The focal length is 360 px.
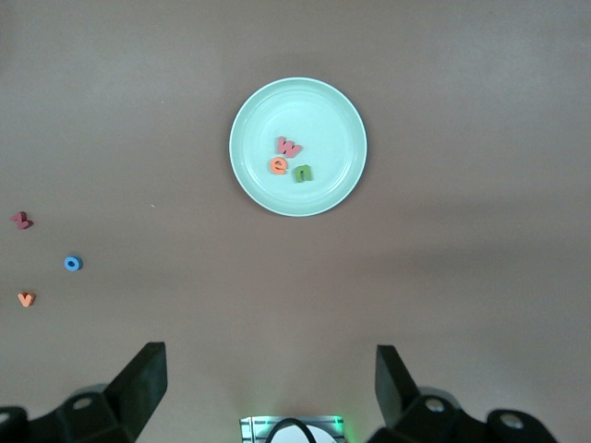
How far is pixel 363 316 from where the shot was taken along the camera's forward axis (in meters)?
0.611

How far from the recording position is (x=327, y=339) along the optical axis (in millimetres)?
625

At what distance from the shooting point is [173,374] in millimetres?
653

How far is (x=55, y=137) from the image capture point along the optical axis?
0.542m

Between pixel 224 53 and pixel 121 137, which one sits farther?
pixel 121 137

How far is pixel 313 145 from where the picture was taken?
53.2 centimetres

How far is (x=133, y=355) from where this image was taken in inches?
25.34

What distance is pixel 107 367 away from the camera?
2.139 ft

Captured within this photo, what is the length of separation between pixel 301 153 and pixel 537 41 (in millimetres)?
364

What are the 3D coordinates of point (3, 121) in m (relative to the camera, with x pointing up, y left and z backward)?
(0.154, 0.447, -0.538)

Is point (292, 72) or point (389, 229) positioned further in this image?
point (389, 229)

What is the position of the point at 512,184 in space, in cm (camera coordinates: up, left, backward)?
(6.0, -33.1, -54.6)

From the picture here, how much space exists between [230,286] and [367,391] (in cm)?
32.0

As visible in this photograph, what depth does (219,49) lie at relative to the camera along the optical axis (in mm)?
505

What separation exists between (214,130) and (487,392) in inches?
25.99

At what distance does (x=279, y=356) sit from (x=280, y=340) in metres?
0.034

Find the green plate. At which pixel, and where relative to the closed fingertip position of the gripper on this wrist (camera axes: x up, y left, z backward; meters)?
[323, 111], offset (0.222, -0.048, -0.353)

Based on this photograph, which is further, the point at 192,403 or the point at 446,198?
the point at 192,403
